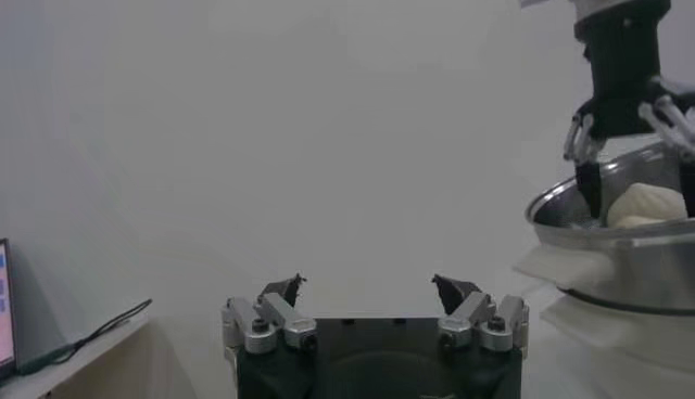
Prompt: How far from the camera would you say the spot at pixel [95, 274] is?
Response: 28.7 inches

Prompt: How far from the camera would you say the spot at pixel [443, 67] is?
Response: 25.2 inches

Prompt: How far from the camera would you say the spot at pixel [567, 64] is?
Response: 25.1 inches

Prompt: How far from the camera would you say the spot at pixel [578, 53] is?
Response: 24.9 inches

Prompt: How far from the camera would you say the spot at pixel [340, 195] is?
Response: 26.7 inches

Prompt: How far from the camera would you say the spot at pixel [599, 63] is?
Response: 13.0 inches

